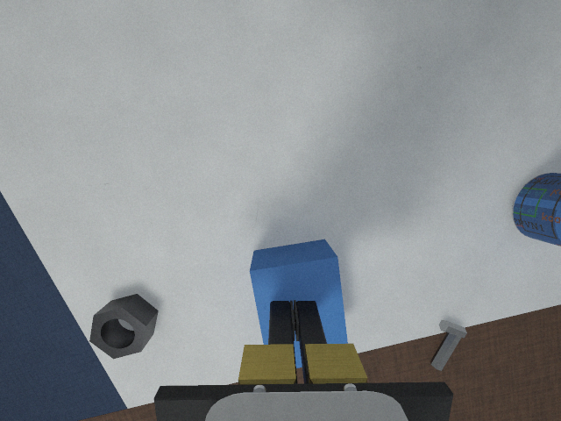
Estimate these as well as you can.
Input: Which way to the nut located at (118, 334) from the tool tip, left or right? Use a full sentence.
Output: Aligning the TCP with the nut located at (118, 334) requires a shift to the left.
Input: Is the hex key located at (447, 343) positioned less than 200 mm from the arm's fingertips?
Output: yes
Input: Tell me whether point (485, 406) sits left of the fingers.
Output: no
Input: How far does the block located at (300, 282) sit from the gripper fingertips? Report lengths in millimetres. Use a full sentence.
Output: The block located at (300, 282) lies roughly 17 mm from the fingertips.
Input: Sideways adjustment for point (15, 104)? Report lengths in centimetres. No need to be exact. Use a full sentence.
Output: Centering the tool tip on point (15, 104) calls for a sideways translation of 19 cm to the left.
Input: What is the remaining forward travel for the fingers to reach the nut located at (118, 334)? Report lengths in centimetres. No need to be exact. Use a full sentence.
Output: The remaining forward travel before the fingers are even with the nut located at (118, 334) is 3 cm.
